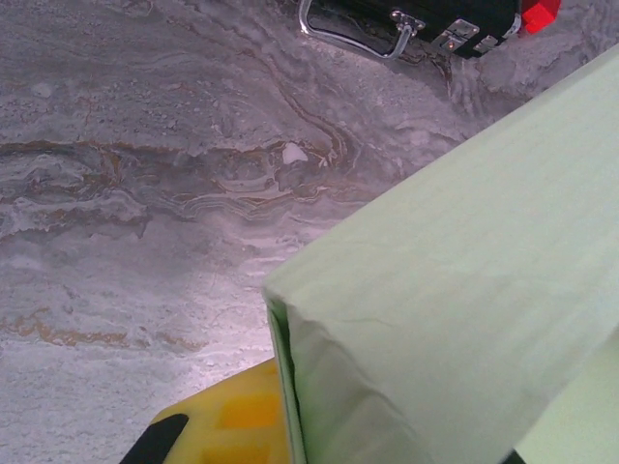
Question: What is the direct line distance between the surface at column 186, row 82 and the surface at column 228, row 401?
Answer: Around 276 millimeters

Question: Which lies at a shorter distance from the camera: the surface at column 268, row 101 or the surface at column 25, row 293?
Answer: The surface at column 25, row 293

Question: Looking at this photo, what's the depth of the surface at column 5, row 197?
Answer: Around 238 millimeters

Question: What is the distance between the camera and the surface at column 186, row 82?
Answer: Around 289 millimeters

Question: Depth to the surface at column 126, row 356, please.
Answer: Around 252 millimeters

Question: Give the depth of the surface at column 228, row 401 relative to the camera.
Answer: Around 70 millimeters

